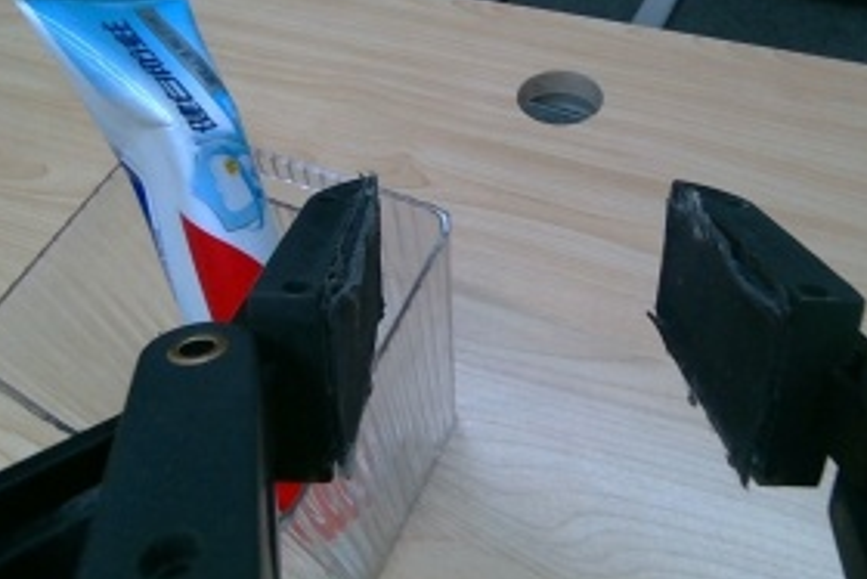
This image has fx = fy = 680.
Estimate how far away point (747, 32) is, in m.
1.480
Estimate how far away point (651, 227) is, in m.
0.324
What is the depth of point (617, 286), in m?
0.302
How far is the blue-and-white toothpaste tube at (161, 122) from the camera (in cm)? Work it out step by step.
Physical span ~ 3.5 cm
Endpoints: (112, 149), (224, 89)
Span in pixels = sqrt((224 - 112)**2 + (149 - 89)**2) = 127 px
Distance from the camera = focal length * physical span / span in pixels = 680 * 3.5 / 127 = 18.7 cm
